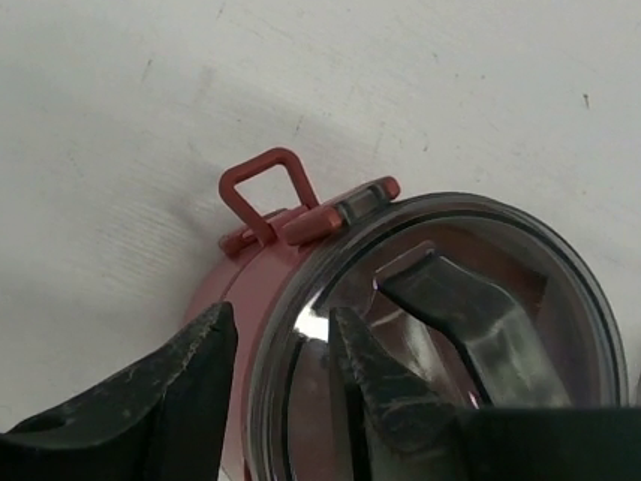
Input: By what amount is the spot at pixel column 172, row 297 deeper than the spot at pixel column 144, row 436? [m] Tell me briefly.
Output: About 0.239 metres further away.
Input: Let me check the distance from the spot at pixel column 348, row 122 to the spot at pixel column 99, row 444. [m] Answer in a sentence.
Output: They're about 0.308 metres apart.
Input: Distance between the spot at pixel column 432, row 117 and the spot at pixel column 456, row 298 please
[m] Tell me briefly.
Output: 0.229 metres or so.
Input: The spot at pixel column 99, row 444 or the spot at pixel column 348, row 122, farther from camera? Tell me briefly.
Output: The spot at pixel column 348, row 122, by depth.
